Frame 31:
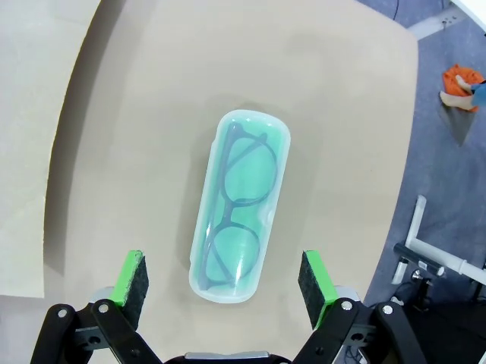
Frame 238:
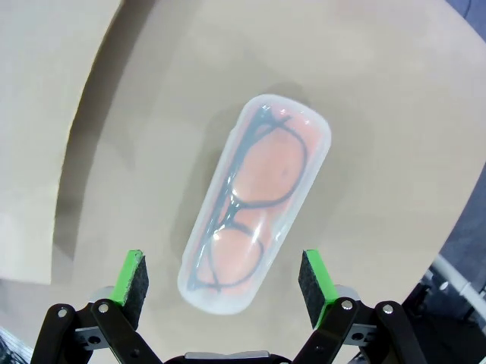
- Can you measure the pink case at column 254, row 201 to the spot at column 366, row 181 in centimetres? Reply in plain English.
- The 3D distance between the pink case at column 254, row 201 and the spot at column 366, row 181 comes to 8.9 centimeters.
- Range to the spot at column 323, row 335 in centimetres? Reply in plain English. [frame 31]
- The spot at column 323, row 335 is at a depth of 7.7 centimeters.
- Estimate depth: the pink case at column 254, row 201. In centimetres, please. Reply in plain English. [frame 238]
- The pink case at column 254, row 201 appears at a camera distance of 20.3 centimeters.
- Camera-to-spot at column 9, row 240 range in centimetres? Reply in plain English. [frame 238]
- The estimated depth of the spot at column 9, row 240 from the camera is 15.7 centimeters.
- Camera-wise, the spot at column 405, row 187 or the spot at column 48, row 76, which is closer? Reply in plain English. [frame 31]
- Of the spot at column 405, row 187 and the spot at column 48, row 76, the lower depth value goes to the spot at column 48, row 76.
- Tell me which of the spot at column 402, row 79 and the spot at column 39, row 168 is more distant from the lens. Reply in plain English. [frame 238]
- Out of the spot at column 402, row 79 and the spot at column 39, row 168, the one further from the camera is the spot at column 402, row 79.
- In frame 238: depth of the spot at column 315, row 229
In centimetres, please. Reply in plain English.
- Judging by eye, the spot at column 315, row 229 is 21.1 centimeters from the camera.
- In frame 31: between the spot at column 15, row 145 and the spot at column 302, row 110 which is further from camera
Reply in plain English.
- Between the spot at column 302, row 110 and the spot at column 15, row 145, the one that lies farther from the camera is the spot at column 302, row 110.
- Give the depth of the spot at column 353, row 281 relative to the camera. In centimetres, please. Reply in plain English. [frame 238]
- The spot at column 353, row 281 is at a depth of 22.8 centimeters.
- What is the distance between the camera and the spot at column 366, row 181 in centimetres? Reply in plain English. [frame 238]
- The spot at column 366, row 181 is at a depth of 19.9 centimeters.
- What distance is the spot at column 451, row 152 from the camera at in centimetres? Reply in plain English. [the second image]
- The spot at column 451, row 152 lies at roughly 19.2 centimeters from the camera.
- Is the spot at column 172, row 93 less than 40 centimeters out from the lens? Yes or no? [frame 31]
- Yes
